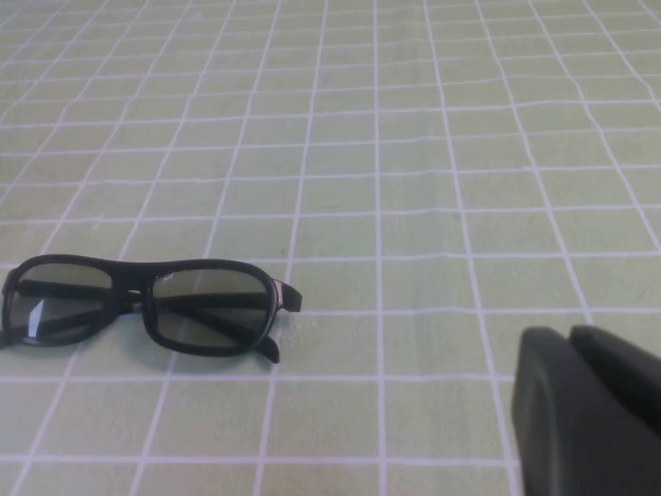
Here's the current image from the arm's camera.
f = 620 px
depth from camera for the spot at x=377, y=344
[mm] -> 314
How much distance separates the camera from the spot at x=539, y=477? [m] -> 0.104
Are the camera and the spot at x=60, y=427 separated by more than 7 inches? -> yes
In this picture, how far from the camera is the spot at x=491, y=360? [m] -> 0.303
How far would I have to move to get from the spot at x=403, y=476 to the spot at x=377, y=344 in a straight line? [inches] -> 2.9
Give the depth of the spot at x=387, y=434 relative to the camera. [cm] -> 27.4
